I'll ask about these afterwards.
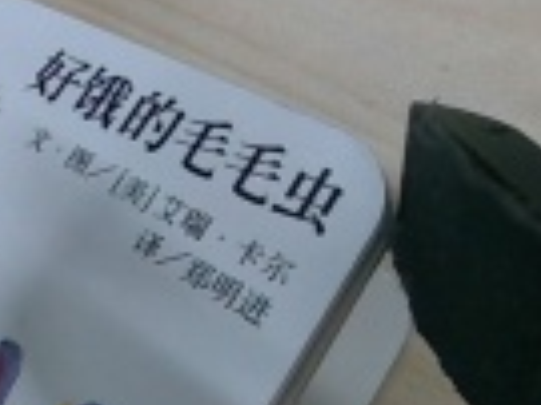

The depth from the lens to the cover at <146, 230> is 4.4 in.
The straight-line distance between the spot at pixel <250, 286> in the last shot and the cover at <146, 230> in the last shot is 0.7 in.
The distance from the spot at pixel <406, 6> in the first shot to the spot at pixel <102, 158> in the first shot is 3.5 in.
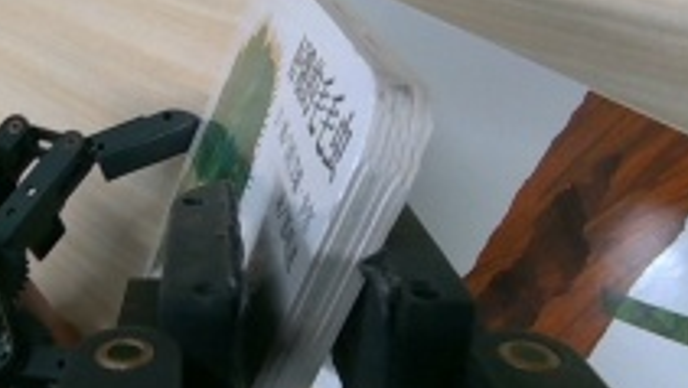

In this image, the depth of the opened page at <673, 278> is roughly 8.0 in.
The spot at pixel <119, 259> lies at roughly 11.8 in from the camera.
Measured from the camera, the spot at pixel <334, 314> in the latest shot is 3.5 in away.
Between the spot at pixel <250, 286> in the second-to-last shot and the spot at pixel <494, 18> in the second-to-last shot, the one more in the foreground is the spot at pixel <250, 286> in the second-to-last shot.
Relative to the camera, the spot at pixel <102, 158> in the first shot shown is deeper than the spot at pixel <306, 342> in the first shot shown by 0.8 in.
